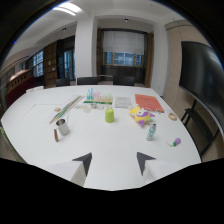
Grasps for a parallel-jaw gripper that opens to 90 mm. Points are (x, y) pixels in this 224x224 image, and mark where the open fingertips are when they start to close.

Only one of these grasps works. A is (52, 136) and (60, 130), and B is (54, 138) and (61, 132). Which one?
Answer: A

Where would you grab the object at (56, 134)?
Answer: [[52, 136], [59, 130]]

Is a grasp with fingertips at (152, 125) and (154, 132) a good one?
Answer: Yes

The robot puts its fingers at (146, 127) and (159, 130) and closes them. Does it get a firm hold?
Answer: Yes

